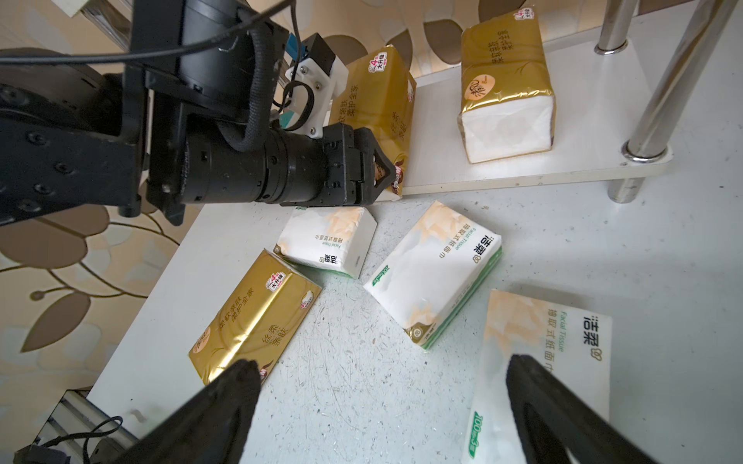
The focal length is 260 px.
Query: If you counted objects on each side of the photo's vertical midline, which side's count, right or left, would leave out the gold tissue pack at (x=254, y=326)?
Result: right
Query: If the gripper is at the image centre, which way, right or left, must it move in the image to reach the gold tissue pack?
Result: left
